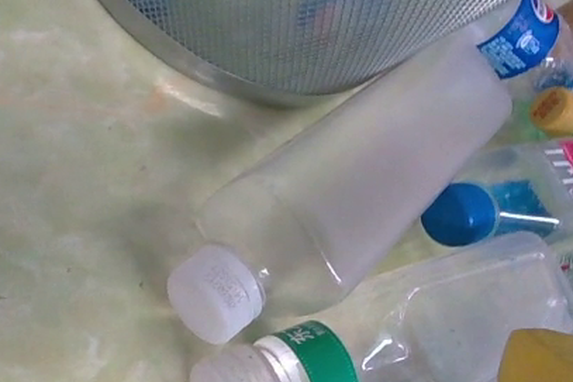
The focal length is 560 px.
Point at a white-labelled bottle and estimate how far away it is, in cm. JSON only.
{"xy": [304, 226], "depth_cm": 19.1}
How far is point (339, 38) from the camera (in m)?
0.23
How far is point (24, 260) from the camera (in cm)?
19.4
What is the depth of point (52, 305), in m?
0.19
